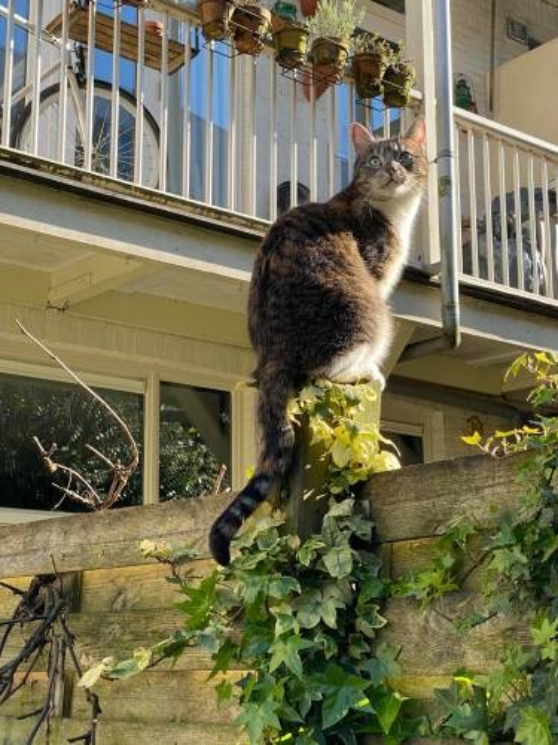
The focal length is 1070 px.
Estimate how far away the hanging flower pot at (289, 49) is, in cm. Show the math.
Opposite edges: (291, 22), (291, 70)
True span ≈ 24.3 cm
Apparent span = 70 − 22 = 48 px
Distance = focal length × true span ÷ apparent span = 1070 × 24.3 ÷ 48 = 541.7 cm
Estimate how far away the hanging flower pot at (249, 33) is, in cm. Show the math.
Opposite edges: (251, 4), (251, 56)
True span ≈ 25.2 cm
Apparent span = 56 − 4 = 52 px
Distance = focal length × true span ÷ apparent span = 1070 × 25.2 ÷ 52 = 518.5 cm
